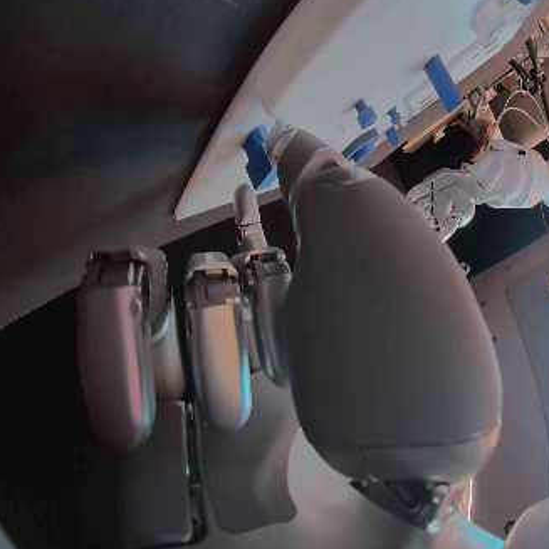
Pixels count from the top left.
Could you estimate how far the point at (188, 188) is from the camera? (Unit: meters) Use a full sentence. The point at (188, 188) has a depth from the camera of 0.14 m.
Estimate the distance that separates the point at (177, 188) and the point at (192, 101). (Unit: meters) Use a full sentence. As the crow flies, the point at (177, 188) to the point at (192, 101) is 0.06 m.
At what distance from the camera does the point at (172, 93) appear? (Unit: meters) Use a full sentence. Looking through the camera, the point at (172, 93) is about 0.07 m away.
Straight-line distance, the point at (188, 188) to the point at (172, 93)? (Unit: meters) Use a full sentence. The point at (188, 188) and the point at (172, 93) sit about 0.07 m from each other.
